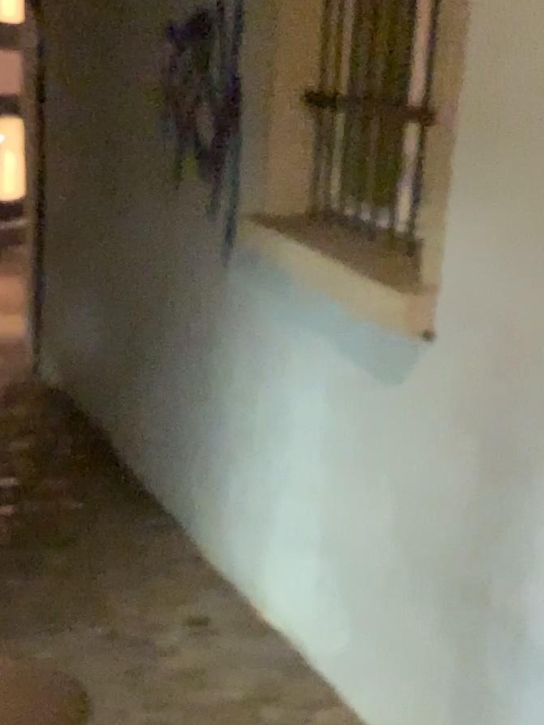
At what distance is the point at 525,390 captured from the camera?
2.35 metres

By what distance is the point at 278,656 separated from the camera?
343cm

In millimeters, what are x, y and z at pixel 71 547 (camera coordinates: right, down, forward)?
(-661, 610, 4286)

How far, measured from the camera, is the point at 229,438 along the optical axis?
4224mm

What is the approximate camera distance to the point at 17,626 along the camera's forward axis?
11.7 ft

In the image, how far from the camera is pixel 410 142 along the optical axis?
118 inches

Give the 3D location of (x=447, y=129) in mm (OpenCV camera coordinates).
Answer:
(345, -454, 2661)

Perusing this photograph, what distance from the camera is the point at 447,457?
2.67 meters

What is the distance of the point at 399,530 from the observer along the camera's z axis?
2928mm

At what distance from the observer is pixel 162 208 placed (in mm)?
5015

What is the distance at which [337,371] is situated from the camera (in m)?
3.38

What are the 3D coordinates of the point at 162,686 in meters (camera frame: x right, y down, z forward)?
(-0.27, 0.81, 3.21)
